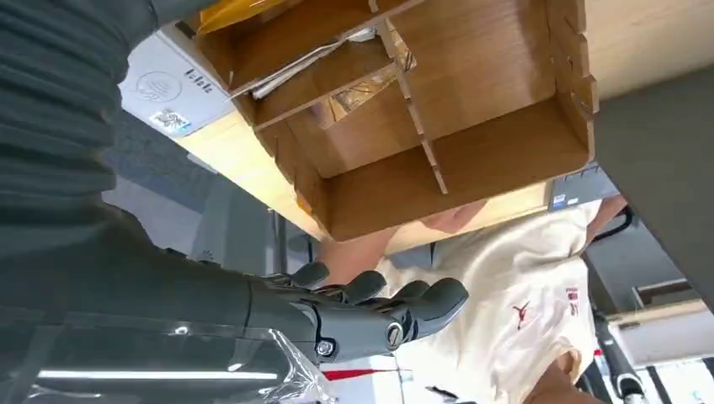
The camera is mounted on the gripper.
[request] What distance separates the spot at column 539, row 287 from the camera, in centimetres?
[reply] Somewhere near 74.0 cm.
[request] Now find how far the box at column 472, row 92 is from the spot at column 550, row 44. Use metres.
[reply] roughly 0.057 m
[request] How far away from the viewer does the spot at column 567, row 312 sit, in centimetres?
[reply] 75.9 cm from the camera.
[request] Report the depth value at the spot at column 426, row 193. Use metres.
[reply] Close to 0.273 m.
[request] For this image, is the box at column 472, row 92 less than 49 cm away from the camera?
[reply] Yes
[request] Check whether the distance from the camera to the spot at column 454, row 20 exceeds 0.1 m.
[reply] Yes
